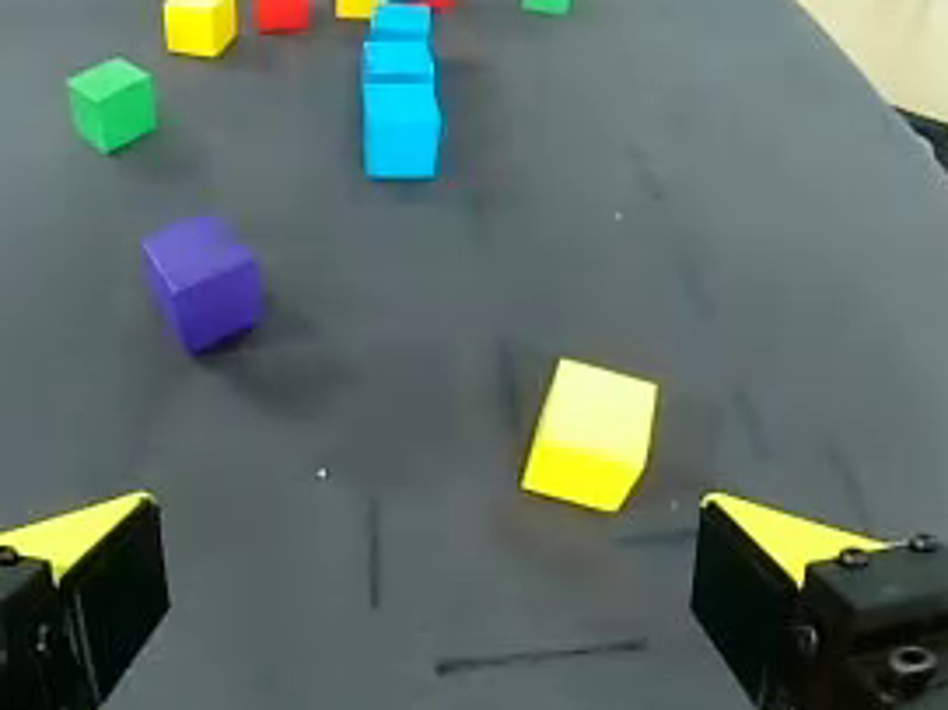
Determine the physical width of the lone yellow cube.
a. 3.3 centimeters
b. 1.6 centimeters
a. 3.3 centimeters
Tell me the distance between the camera and the lone yellow cube.
a. 19.5 centimeters
b. 36.8 centimeters
a. 19.5 centimeters
